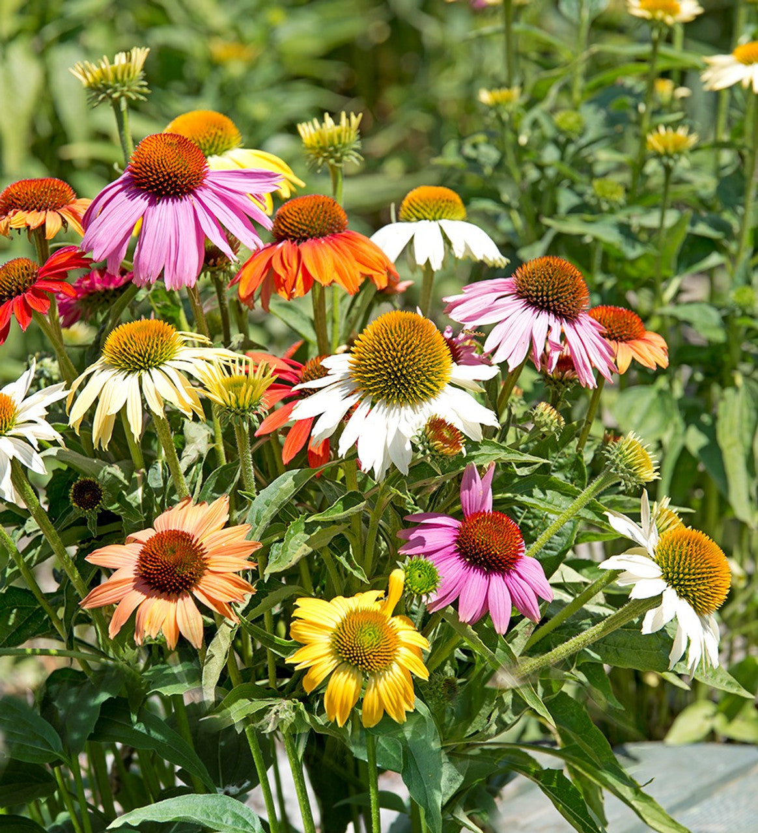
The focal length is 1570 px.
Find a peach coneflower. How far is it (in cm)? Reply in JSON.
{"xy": [175, 571], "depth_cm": 60.9}
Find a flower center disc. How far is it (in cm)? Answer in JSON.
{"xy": [401, 359], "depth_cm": 63.2}
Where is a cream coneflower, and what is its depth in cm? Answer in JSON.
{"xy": [394, 392], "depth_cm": 63.2}
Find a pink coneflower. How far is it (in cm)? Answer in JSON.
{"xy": [175, 210], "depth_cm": 66.0}
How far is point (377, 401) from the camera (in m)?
0.634
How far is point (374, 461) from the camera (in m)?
0.613
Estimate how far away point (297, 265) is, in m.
0.690
